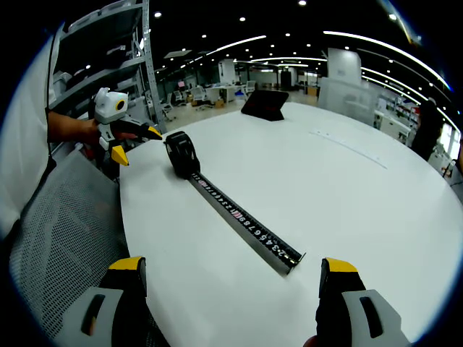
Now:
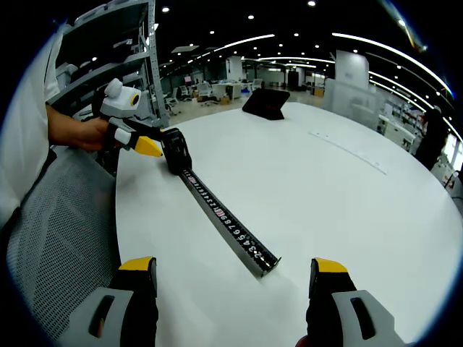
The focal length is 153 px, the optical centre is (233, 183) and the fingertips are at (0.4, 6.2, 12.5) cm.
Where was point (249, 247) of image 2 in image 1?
[272, 246]
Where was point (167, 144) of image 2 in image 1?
[174, 147]
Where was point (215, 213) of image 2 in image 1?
[233, 215]
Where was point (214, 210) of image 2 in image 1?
[231, 212]
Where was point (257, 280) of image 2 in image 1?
[282, 277]
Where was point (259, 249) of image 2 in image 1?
[282, 248]
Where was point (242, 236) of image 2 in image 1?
[264, 236]
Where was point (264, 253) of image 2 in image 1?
[287, 251]
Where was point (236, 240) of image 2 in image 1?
[258, 240]
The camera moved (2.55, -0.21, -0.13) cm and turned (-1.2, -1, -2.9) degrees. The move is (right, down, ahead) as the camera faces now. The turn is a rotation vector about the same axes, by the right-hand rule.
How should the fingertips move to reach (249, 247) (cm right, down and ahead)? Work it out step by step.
Match in image 1: (272, 246)
Lens distortion: too large to triangulate
Depth ≈ 16.6 cm
Right of the camera ≈ 1.8 cm
Down from the camera ≈ 7.4 cm
Offset = (right, down, depth) - fingertips = (1.8, 7.4, 16.6) - (0.4, 6.2, 12.5) = (1.4, 1.2, 4.1) cm
Between the fingers? no
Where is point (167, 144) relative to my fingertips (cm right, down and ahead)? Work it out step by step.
Match in image 1: (174, 147)
Lens distortion: too large to triangulate
Depth ≈ 28.4 cm
Right of the camera ≈ -13.5 cm
Down from the camera ≈ -8.0 cm
Offset = (right, down, depth) - fingertips = (-13.5, -8.0, 28.4) - (0.4, 6.2, 12.5) = (-13.9, -14.2, 15.9) cm
Between the fingers? no
